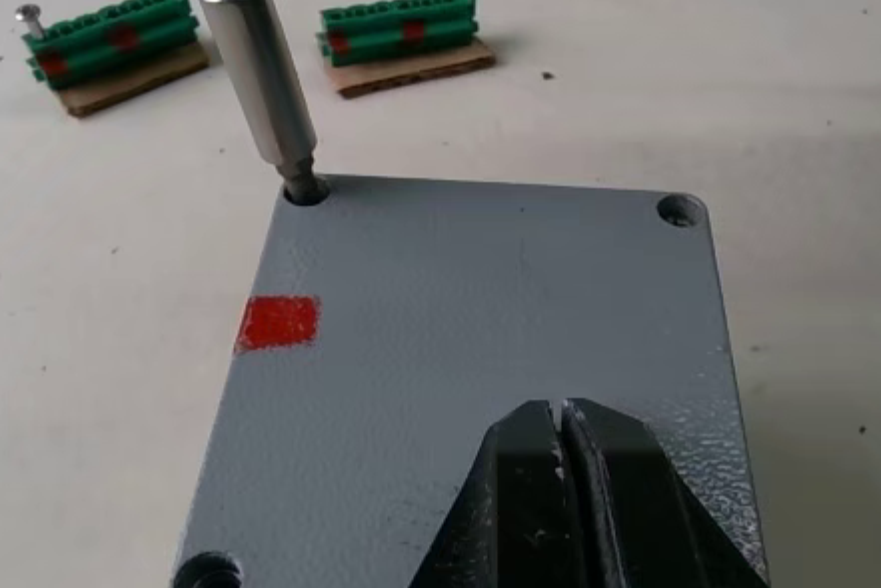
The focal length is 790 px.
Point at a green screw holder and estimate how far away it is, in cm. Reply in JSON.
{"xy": [436, 21], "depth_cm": 23.0}
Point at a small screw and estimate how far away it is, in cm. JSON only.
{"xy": [28, 15], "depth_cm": 20.5}
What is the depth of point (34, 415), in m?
0.17
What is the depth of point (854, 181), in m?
0.22
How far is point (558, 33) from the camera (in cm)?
25.1
